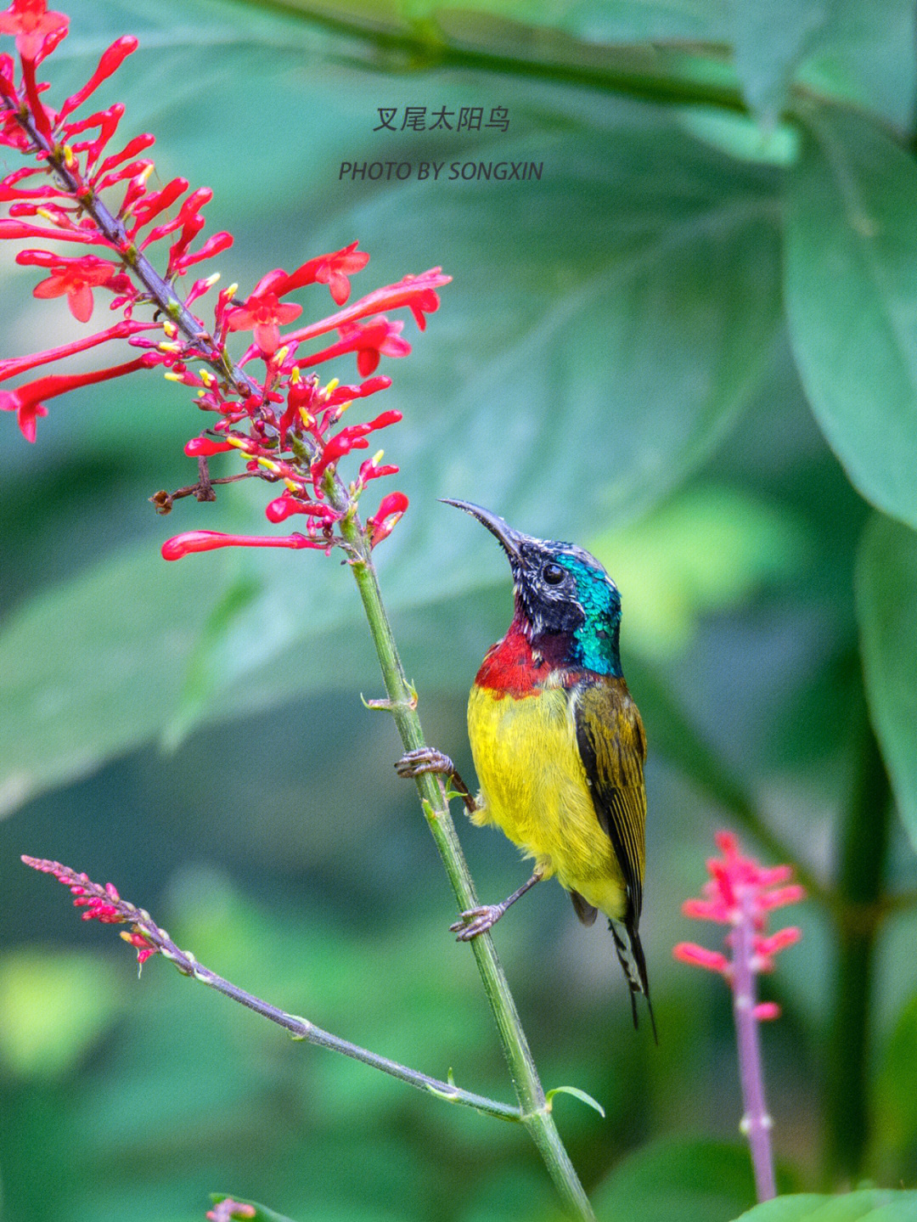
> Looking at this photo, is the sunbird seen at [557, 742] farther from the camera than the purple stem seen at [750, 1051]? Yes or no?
yes
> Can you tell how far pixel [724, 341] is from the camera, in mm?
roughly 517 millimetres
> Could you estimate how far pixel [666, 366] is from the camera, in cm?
roughly 51.0 centimetres
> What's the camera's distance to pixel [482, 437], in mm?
roughly 486 millimetres
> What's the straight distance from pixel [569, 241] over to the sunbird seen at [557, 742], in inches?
roughly 7.9 inches
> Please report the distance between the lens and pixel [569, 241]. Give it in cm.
roughly 53.4 centimetres
